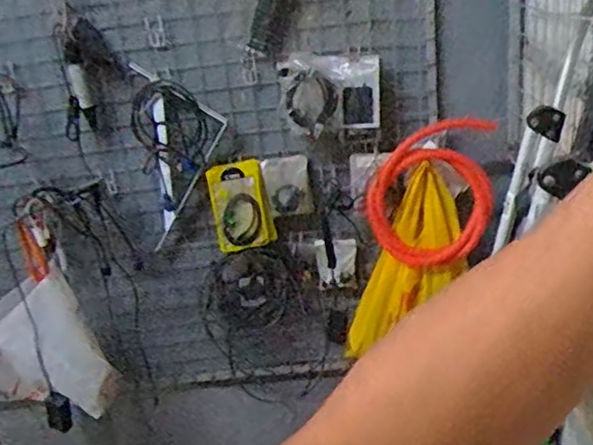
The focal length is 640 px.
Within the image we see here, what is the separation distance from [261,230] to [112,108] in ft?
1.425

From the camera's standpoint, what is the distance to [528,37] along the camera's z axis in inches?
50.18

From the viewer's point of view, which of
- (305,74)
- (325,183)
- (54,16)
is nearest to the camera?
(54,16)

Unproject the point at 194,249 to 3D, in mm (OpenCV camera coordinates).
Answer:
(-235, 63, 1473)

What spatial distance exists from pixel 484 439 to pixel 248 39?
1126 mm

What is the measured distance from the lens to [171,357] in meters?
1.601

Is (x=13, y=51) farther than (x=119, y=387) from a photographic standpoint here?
No

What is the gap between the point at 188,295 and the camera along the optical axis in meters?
1.530

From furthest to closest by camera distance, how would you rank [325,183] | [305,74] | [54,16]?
[325,183], [305,74], [54,16]

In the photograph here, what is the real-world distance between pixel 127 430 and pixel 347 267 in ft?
2.400

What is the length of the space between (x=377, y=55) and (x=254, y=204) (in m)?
0.420

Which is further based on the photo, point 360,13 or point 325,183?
point 325,183

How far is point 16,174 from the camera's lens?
4.241 ft

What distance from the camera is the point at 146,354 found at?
62.40 inches

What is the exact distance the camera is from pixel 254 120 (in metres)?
1.377

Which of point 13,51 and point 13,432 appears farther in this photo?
point 13,432

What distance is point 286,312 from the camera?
158.4 centimetres

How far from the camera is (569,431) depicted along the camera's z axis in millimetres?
1235

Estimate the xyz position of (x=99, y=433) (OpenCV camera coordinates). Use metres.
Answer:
(-0.510, 0.547, 1.651)

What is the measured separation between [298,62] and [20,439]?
1.164m

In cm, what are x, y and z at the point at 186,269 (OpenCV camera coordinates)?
(-25.8, 11.1, 150.0)

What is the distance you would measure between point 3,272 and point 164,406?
0.536 m

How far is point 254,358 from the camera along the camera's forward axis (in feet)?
5.354
